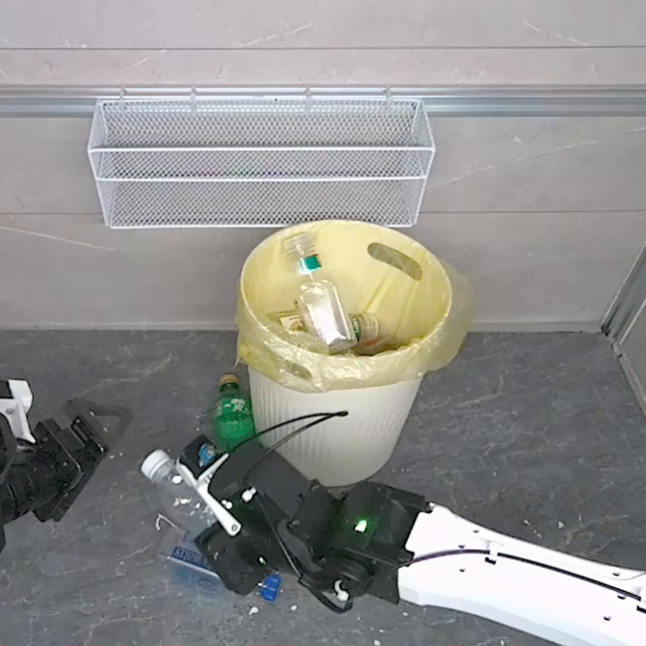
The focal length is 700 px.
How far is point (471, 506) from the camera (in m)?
1.011
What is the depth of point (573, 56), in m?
0.904
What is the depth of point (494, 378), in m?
1.169
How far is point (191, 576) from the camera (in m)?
0.895
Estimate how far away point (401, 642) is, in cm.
88.4
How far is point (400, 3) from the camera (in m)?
0.845
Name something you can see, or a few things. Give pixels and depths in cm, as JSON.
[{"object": "white wire mesh basket", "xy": [134, 166], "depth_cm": 90.8}]
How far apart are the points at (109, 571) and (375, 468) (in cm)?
40.8
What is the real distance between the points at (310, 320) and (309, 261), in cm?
7.9
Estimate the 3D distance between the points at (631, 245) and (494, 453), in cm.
42.0
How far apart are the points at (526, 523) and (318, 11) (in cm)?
73.3
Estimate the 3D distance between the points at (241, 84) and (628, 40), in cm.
49.9
